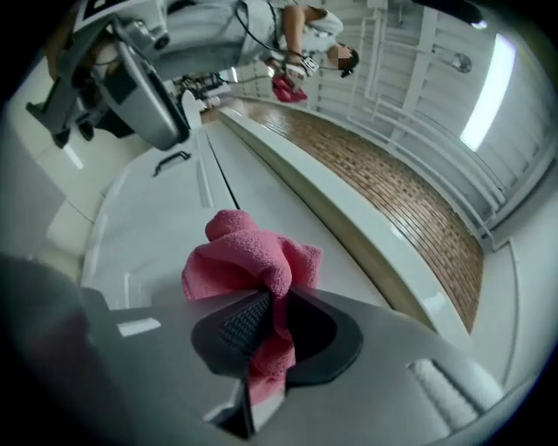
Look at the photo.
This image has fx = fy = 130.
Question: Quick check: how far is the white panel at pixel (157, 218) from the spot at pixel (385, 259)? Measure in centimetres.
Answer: I'd say 34 cm.

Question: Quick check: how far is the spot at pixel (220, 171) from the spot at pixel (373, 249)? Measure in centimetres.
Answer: I'd say 29 cm.

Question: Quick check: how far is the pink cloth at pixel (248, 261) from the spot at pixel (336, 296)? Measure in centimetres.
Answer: I'd say 7 cm.

